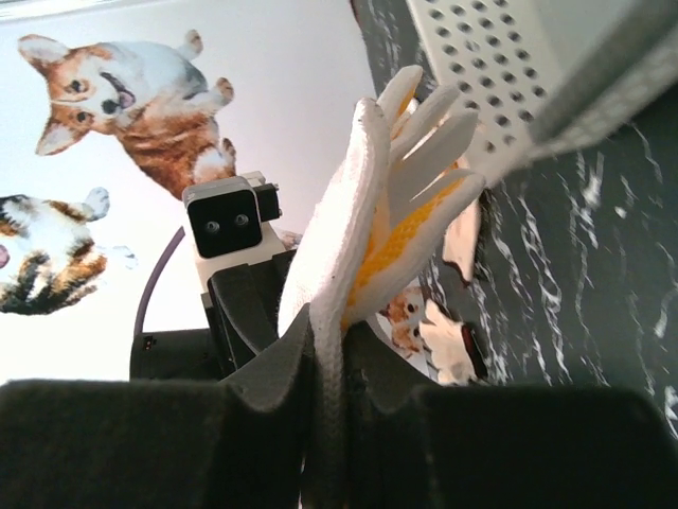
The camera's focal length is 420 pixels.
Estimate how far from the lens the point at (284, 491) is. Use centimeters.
6.6 centimeters.
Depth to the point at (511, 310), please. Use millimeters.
429 millimeters.
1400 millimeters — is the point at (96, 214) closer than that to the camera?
Yep.
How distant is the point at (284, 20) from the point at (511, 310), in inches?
25.9 inches.
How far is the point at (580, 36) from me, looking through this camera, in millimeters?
253 millimeters.
